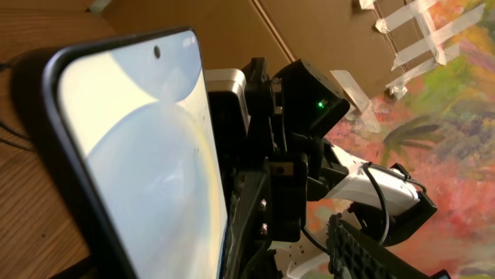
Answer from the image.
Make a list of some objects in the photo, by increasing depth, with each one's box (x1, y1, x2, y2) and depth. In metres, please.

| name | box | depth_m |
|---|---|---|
| cardboard sheet | [259, 0, 408, 98] | 0.859 |
| colorful painting | [308, 0, 495, 279] | 1.014 |

